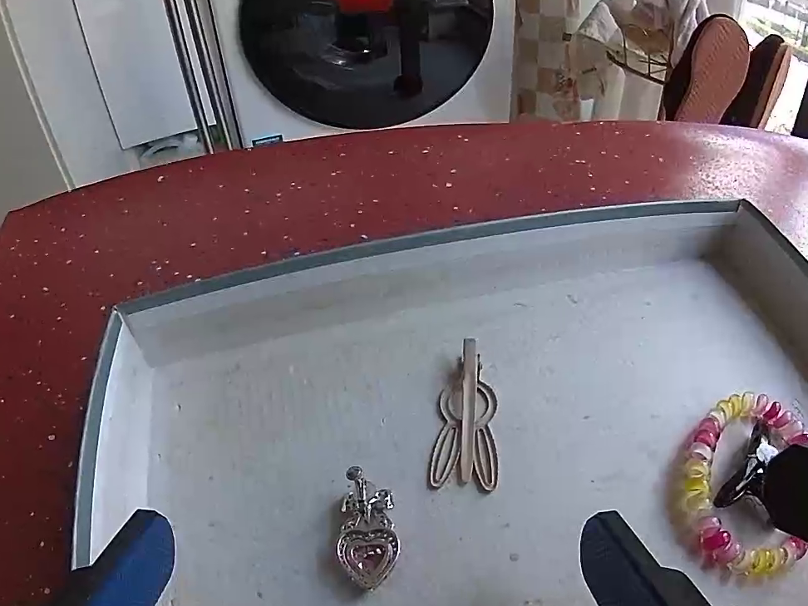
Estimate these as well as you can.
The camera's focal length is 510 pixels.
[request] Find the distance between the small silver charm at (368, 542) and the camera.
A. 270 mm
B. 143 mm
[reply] B
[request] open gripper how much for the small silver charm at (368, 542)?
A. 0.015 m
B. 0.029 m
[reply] A
